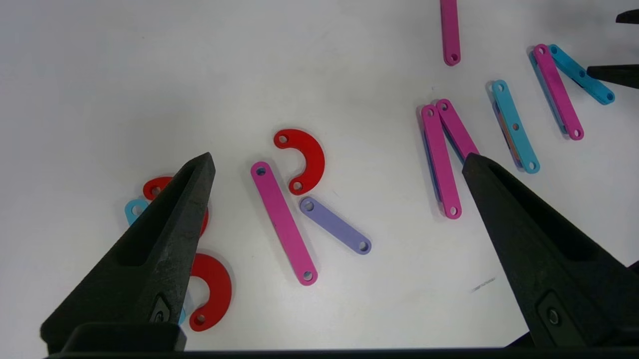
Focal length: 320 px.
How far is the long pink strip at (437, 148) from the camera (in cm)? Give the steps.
Real span ≈ 12.9 cm
Opposite edges: (427, 105), (454, 218)
Span in pixels = sqrt((454 - 427)^2 + (218 - 105)^2) = 116 px
Distance from the camera = focal length * real span / span in pixels = 320 * 12.9 / 116 = 35.6 cm
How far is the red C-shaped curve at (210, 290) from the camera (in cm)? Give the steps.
Real span ≈ 6.4 cm
Opposite edges: (209, 327), (212, 257)
Span in pixels = sqrt((212 - 209)^2 + (327 - 257)^2) = 70 px
Distance from the camera = focal length * real span / span in pixels = 320 * 6.4 / 70 = 29.3 cm
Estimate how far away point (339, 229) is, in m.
0.332
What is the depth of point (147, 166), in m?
0.306
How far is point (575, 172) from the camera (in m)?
0.404
